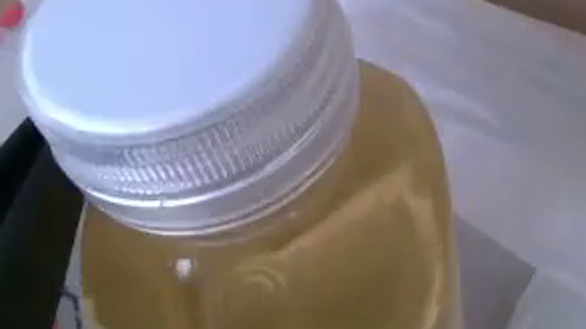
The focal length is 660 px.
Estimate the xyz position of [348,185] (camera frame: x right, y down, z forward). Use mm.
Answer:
(7, 3, 86)

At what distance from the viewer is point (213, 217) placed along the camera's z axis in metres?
0.077

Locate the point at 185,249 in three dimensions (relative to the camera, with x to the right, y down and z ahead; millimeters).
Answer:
(-14, 11, 85)

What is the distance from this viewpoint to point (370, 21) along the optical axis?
0.687 feet

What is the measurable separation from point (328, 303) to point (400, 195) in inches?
0.68

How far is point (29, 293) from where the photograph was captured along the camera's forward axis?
0.292ft

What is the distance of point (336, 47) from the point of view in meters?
0.075

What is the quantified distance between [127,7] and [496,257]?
180mm

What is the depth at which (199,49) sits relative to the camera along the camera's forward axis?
0.071 metres

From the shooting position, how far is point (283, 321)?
0.288ft

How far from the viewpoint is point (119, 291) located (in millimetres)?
89

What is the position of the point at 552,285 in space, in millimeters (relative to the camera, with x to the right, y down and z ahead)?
(84, 39, 211)

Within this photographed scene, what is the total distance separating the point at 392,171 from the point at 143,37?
3.7cm

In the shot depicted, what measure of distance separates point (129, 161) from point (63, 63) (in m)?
0.014

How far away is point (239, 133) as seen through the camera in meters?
0.069

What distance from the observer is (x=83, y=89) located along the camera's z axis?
0.230 feet
